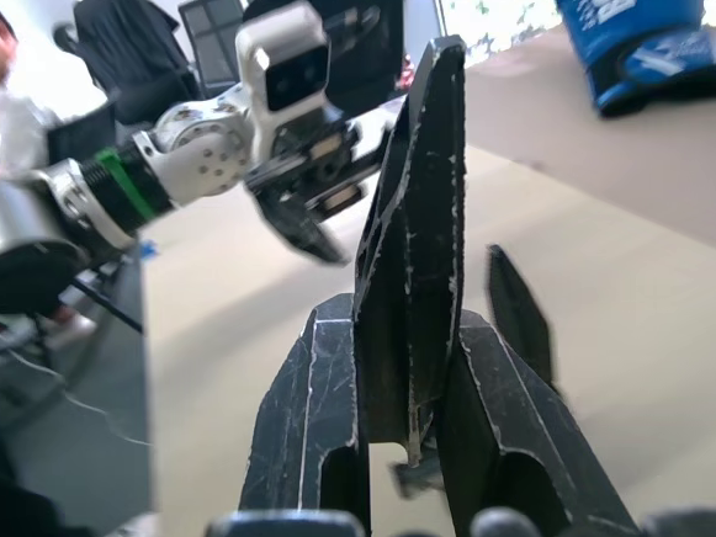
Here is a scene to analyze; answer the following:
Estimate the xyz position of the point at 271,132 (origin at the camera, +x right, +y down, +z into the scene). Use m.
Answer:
(-0.052, -0.084, 0.297)

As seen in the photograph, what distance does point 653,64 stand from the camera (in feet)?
1.571

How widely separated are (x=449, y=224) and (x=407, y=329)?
16 millimetres

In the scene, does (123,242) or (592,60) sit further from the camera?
(592,60)

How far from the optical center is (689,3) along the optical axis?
531mm

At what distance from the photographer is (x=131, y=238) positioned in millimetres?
348

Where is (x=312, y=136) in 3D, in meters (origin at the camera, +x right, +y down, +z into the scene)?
(-0.028, -0.082, 0.301)

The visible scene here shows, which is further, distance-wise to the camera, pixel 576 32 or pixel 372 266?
pixel 576 32

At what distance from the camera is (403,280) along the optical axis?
69 millimetres

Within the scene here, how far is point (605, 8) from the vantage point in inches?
22.04

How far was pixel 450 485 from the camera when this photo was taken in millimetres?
73

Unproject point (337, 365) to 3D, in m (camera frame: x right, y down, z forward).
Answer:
(-0.003, 0.013, 0.068)

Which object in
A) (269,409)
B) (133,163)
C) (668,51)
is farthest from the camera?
(668,51)

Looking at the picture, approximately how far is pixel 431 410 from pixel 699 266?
1.008 ft

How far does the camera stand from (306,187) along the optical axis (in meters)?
0.316

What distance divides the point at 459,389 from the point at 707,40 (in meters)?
0.586

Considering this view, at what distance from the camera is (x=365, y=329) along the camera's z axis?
74 mm

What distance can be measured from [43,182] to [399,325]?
339 mm

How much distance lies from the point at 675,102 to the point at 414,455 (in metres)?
0.560

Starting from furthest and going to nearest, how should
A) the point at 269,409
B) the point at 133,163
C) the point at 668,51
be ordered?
the point at 668,51 > the point at 133,163 > the point at 269,409

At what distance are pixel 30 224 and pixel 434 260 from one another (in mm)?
315

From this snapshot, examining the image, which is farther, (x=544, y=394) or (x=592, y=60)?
(x=592, y=60)

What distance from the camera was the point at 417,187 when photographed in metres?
0.066
